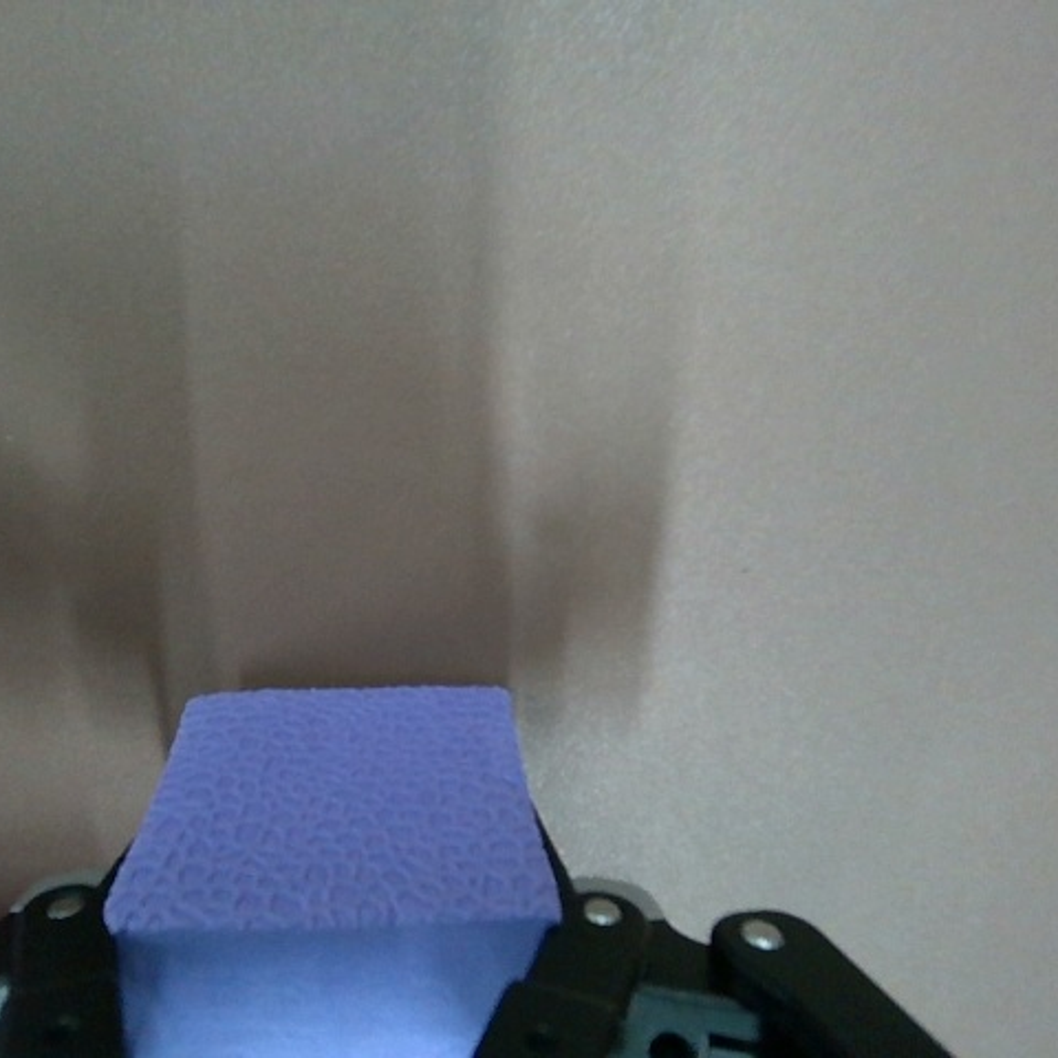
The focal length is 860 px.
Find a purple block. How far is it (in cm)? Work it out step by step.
Pixel: (336, 887)
Endpoints: (120, 872), (549, 872)
Span in the image = 549 - 120 = 429 px
Real span ≈ 5.6 cm
Distance = focal length · real span / span in the image = 860 · 5.6 / 429 = 11.2 cm
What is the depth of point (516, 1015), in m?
0.09
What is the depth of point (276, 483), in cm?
15.3
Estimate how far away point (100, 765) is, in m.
0.17
